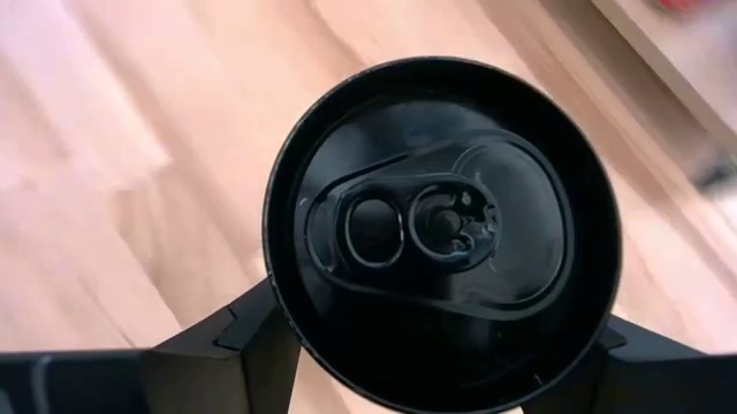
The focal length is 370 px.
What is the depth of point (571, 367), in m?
0.064
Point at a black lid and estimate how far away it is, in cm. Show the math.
Location: (435, 197)
Edges: (265, 234), (617, 234)
Size in pixels = 617 - 265 = 352 px
True size ≈ 5.6 cm
Depth = focal length * true size / size in pixels = 370 * 5.6 / 352 = 5.9 cm
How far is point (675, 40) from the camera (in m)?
0.253
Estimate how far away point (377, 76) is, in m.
0.063
